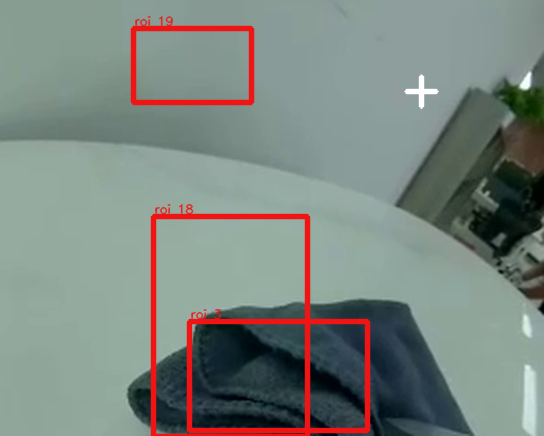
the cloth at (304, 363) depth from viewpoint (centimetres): 9.0
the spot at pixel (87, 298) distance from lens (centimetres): 12.4
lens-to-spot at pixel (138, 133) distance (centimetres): 28.3
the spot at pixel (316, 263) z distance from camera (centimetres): 20.4
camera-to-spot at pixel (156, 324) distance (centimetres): 12.5
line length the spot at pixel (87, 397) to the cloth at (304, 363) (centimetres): 7.8
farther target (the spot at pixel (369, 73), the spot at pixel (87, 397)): spot at pixel (369, 73)
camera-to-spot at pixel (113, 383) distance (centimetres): 9.8
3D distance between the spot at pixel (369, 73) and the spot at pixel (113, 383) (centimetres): 51.1
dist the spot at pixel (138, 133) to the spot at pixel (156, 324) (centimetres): 21.3
